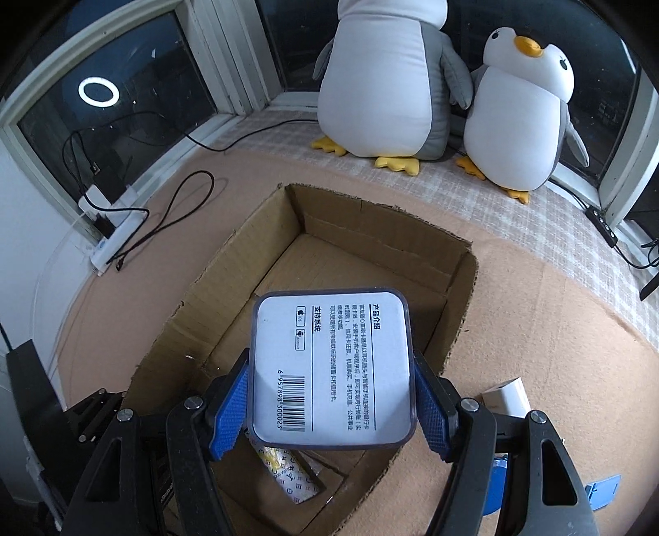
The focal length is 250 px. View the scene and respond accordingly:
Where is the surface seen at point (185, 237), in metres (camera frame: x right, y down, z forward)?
(-0.190, -0.064, 0.289)

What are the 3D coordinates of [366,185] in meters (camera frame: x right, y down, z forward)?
(0.042, -0.117, 0.278)

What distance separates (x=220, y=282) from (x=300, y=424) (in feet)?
0.465

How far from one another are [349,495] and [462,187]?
0.325 metres

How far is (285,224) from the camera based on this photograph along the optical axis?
0.746 ft

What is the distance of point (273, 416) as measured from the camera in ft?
0.292

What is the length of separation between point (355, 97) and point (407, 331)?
266 mm

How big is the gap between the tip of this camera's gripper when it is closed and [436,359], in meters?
0.062

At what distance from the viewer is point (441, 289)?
0.637 ft

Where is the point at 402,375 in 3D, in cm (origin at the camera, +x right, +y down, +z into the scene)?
(2.8, 3.5, 9.2)

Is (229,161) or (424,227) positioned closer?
(424,227)

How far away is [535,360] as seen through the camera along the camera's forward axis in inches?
6.29

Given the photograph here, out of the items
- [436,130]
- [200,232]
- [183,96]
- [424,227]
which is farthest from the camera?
[183,96]

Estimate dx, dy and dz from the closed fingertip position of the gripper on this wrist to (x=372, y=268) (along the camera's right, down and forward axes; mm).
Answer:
(35, -52, 90)

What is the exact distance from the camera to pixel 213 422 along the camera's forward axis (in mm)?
66

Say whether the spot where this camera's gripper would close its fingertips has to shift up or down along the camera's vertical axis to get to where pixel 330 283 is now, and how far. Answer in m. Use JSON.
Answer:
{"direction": "up", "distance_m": 0.039}

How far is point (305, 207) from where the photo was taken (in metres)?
0.224

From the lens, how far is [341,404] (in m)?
0.089

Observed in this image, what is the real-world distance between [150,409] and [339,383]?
18.7 cm

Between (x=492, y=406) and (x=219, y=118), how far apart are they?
2.161 ft

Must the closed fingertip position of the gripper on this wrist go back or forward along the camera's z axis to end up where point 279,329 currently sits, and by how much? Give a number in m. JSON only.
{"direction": "back", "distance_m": 0.026}

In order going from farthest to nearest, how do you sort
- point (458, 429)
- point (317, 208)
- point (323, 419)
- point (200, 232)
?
point (200, 232) > point (317, 208) > point (323, 419) > point (458, 429)

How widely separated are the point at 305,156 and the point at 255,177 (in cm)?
7.7

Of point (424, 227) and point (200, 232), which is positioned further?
point (200, 232)

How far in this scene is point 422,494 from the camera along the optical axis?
0.132m

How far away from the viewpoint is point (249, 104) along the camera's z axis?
439mm

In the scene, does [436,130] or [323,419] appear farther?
[436,130]
